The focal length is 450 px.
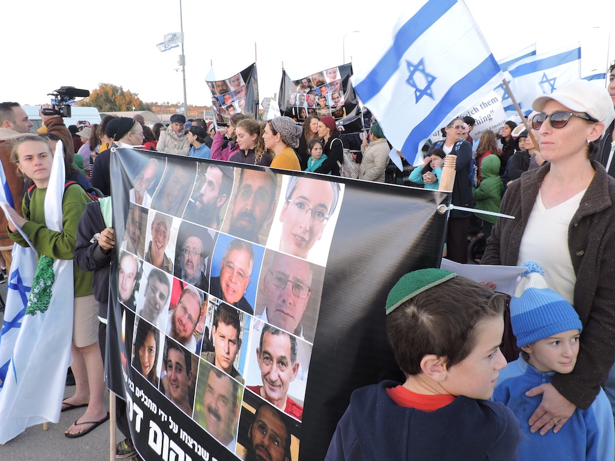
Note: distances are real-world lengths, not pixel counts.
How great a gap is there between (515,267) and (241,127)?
4296 mm

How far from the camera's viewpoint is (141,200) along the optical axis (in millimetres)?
2170

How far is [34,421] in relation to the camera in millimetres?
2866

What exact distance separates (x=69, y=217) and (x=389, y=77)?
2083 millimetres

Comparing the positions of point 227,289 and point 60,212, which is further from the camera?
point 60,212

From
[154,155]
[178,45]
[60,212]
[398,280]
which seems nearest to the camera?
[398,280]

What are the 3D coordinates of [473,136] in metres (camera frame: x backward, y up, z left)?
(-7.60, 1.58, -2.79)

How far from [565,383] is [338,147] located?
512 centimetres

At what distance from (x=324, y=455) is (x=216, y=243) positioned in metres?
0.82

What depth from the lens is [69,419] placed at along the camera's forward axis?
10.0 feet

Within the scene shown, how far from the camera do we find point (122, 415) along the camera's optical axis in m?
2.54

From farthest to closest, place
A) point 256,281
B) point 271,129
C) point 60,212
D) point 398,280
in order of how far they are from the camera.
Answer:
point 271,129 > point 60,212 > point 256,281 > point 398,280

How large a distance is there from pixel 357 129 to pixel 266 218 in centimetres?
782

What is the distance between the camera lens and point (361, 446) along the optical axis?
1110mm

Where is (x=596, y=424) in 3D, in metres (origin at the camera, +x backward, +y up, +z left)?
(-1.55, -0.66, -0.99)

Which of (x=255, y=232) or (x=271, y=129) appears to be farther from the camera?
(x=271, y=129)

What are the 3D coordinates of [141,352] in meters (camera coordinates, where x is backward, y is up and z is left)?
(-2.06, -0.56, 0.76)

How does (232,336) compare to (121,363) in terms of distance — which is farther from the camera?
(121,363)

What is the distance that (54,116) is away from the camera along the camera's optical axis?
16.2ft

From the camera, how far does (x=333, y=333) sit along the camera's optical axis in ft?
4.24

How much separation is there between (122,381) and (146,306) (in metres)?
0.55

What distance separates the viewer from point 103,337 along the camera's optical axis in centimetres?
274

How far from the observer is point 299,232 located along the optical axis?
1.41 m
